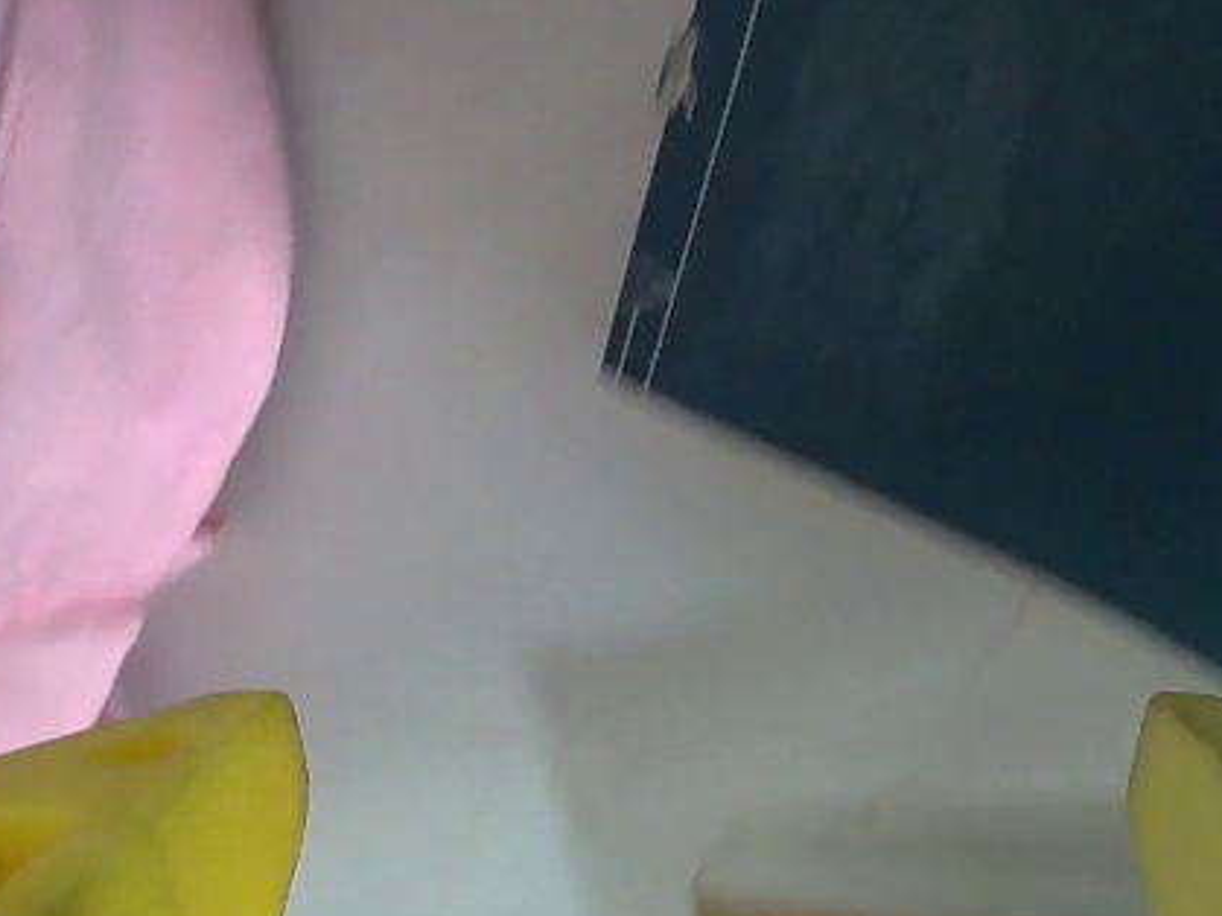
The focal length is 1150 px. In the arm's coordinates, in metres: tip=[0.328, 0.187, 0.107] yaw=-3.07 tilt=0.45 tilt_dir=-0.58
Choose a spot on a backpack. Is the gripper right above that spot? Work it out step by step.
Backpack: pixel (42, 202)
Spot straight below the gripper: (919, 467)
Gap right in the image ≈ -0.118 m
Gap up in the image ≈ 0.040 m
Image right, in the arm's axes = (cos(yaw), sin(yaw)) = (cos(-3.07), sin(-3.07)) = (-0.997, -0.072)
Image up, in the arm's axes = (-sin(yaw), cos(yaw)) = (0.072, -0.997)
Move = gap right · image right + gap up · image up = -0.118 · (-0.997, -0.072) + 0.040 · (0.072, -0.997) = (0.121, -0.031) m
Target = tip + move = (0.328, 0.187) + (0.121, -0.031) = (0.449, 0.156) m
Distance to move = √(0.121² + (-0.031)²) = 0.125 m
Lined up (within 0.02 m)? 0.125 ≥ 0.02, so no
